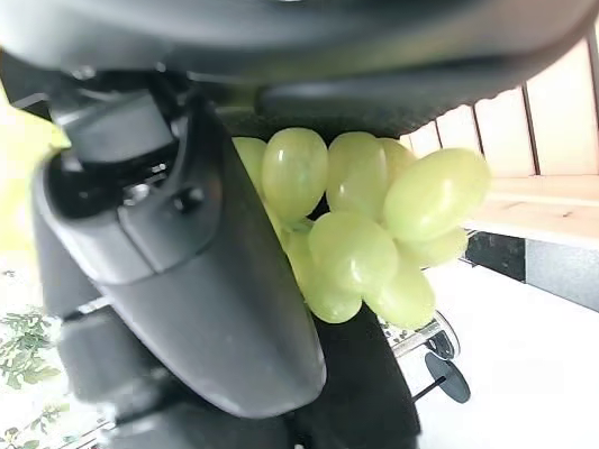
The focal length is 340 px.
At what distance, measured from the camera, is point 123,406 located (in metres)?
0.076

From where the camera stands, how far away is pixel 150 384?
3.07 inches

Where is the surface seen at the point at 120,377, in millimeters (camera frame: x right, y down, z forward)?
(-42, 36, 75)

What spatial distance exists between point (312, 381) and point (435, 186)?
5.9 centimetres

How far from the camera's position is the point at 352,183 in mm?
101

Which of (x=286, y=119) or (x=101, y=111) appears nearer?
(x=101, y=111)

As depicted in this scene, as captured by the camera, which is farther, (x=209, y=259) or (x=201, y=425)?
(x=201, y=425)

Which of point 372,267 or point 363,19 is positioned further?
point 372,267

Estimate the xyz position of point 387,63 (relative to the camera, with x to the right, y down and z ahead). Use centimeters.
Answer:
(1.5, -2.8, 6.3)

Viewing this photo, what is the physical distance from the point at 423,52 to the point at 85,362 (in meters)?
0.101

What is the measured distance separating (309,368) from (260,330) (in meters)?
0.022

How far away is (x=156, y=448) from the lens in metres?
0.082

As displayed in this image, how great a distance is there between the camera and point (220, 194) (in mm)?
62

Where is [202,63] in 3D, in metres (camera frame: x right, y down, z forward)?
(-0.016, -0.027, 0.057)

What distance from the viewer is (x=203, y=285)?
0.206 feet

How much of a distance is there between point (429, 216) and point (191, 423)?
83 millimetres

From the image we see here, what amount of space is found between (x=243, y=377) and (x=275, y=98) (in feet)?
0.200

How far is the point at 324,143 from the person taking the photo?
3.93 inches

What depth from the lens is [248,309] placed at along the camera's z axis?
6.9cm

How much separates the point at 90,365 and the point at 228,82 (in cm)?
7.6

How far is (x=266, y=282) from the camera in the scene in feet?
0.238
